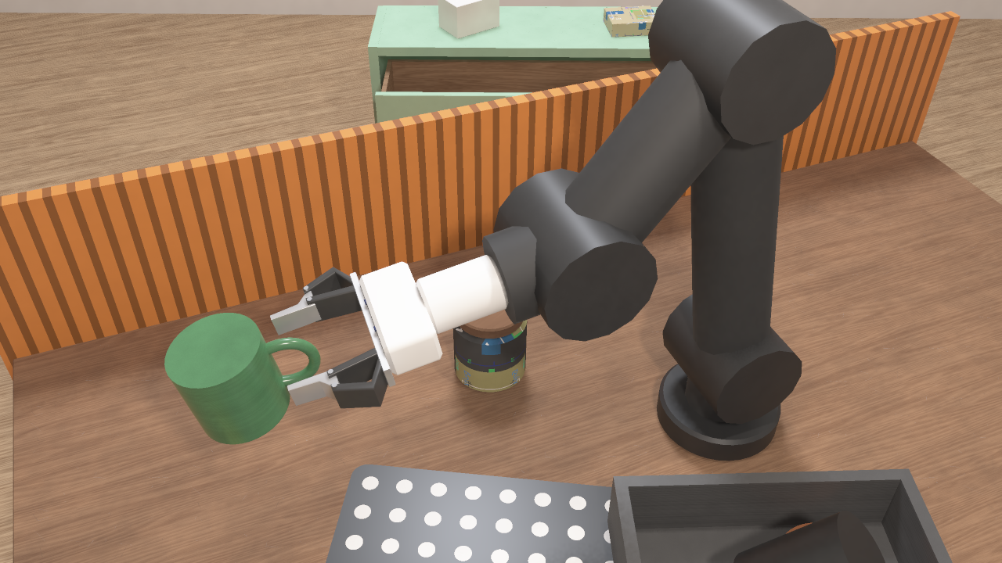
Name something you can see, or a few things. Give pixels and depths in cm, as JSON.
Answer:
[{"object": "jar", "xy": [490, 353], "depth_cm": 106.0}]

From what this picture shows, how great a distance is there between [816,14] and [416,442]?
3282mm

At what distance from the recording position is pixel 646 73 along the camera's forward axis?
1.267 meters

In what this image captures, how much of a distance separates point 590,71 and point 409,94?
1.194 feet

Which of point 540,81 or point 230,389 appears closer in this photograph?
point 230,389

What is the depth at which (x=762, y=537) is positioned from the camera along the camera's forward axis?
0.953 m

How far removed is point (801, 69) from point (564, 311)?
0.876 ft

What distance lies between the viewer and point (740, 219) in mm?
830

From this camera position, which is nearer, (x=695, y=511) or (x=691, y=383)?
(x=695, y=511)

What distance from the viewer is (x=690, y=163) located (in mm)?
751

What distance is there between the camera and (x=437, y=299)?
2.522 ft

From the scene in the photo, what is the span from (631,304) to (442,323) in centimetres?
16.3

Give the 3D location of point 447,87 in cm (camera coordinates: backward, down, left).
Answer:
(-172.1, -36.2, 10.0)

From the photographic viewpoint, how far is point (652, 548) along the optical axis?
942 mm

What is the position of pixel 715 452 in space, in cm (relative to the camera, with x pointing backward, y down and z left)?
(-102.1, 19.0, -23.7)

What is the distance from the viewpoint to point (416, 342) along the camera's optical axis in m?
0.746

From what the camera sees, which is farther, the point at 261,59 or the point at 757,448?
the point at 261,59

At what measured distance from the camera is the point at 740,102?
71.5 centimetres
